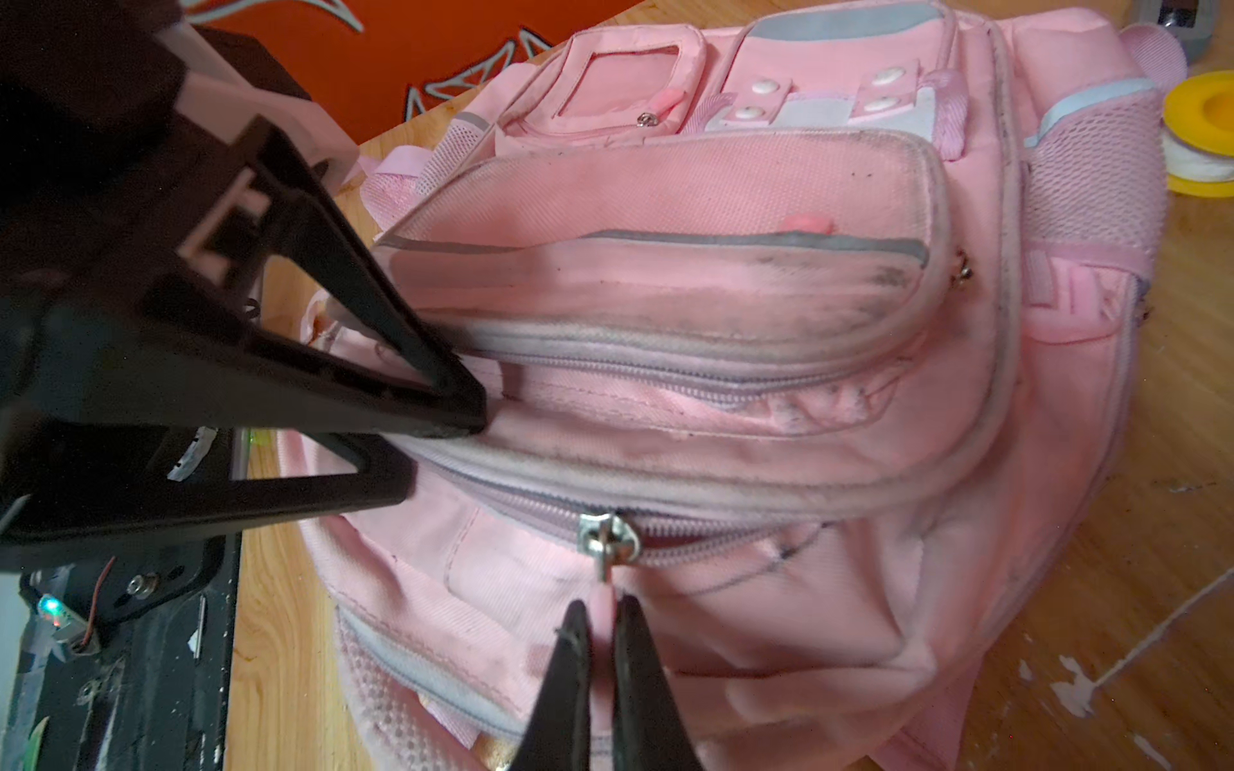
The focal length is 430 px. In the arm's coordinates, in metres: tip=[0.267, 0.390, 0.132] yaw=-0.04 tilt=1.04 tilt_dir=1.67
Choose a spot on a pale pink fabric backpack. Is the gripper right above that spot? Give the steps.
Pale pink fabric backpack: pixel (773, 258)
Where the gripper would land: (598, 618)
Gap right in the picture ~ 0.054 m
Gap up in the picture ~ 0.084 m
Picture right, in the arm's axes = (cos(yaw), sin(yaw)) = (cos(-0.04), sin(-0.04)) = (0.999, -0.040)
Picture up, in the arm's axes = (-sin(yaw), cos(yaw)) = (0.040, 0.999)
Move = gap right * picture right + gap up * picture up = 0.054 * (0.999, -0.040) + 0.084 * (0.040, 0.999) = (0.057, 0.082) m
New position = tip + move = (0.267, 0.390) + (0.057, 0.082) = (0.324, 0.472) m
Distance to move = sqrt(0.057**2 + 0.082**2) = 0.100 m
Lined up (within 0.02 m)? 0.100 >= 0.02, so no
